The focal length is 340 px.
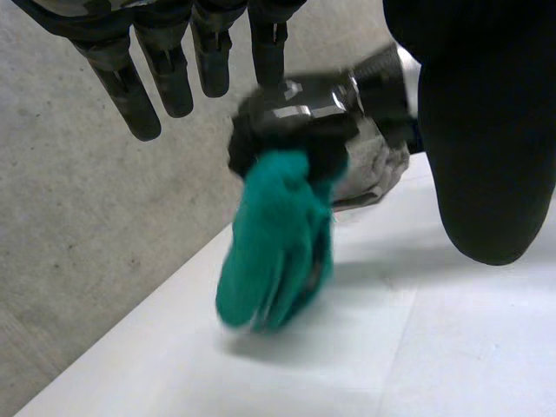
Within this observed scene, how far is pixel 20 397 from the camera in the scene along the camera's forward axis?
1.728 ft

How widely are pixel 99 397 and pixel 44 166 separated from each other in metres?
0.395

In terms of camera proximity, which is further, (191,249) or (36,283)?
(191,249)

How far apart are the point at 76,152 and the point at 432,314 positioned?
644mm

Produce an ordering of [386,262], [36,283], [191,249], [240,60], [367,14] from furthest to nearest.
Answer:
[367,14], [240,60], [191,249], [36,283], [386,262]

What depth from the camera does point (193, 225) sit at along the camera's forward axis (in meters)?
0.808

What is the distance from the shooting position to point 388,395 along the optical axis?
27.2cm

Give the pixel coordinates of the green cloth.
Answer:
[274, 243]

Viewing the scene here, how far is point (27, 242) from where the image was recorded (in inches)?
22.01

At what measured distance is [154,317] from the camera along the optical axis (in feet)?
1.942

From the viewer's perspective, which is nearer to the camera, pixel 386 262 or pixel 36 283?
pixel 386 262

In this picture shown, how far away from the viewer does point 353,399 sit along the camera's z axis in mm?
283

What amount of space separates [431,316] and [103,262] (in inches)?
22.69

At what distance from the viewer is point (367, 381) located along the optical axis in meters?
0.292

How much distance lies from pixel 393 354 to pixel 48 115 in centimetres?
66.9

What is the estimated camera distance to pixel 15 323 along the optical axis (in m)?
0.533

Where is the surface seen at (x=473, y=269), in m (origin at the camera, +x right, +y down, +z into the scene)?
(0.204, 0.061, 0.355)

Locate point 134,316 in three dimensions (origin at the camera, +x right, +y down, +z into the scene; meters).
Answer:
(-0.272, 0.198, 0.638)
